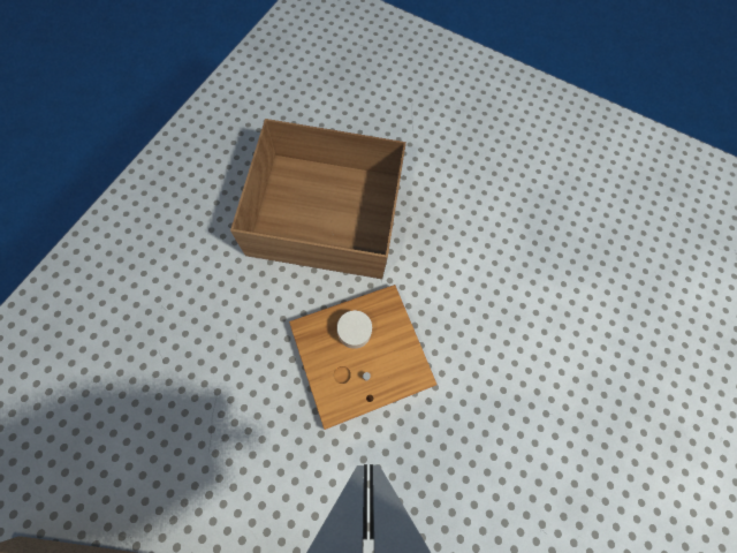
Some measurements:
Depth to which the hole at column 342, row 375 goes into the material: 0.004 m
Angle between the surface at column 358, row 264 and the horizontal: 90°
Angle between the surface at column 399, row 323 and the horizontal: 0°
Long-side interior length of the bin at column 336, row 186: 0.122 m
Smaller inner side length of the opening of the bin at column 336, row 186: 0.107 m
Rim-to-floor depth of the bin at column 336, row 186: 0.050 m
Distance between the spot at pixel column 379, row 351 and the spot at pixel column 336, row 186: 0.166 m
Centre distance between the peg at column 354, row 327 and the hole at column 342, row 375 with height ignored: 0.036 m
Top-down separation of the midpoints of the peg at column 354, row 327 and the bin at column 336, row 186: 0.119 m
